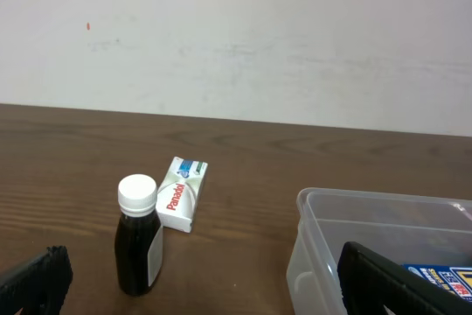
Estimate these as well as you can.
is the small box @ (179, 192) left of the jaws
yes

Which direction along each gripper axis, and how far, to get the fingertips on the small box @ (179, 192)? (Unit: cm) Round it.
2 cm to the left, 12 cm down, 22 cm forward

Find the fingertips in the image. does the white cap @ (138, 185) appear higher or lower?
higher

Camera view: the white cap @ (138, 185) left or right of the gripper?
left

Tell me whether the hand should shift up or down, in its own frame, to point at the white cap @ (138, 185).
down

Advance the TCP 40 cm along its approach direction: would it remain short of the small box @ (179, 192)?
no

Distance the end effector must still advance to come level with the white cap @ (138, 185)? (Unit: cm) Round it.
12 cm

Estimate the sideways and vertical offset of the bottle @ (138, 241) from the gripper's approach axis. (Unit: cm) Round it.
5 cm to the left, 8 cm down

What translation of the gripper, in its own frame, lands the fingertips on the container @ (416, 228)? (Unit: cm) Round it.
21 cm to the right, 10 cm down, 14 cm forward

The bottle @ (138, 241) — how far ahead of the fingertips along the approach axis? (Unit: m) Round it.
0.10 m

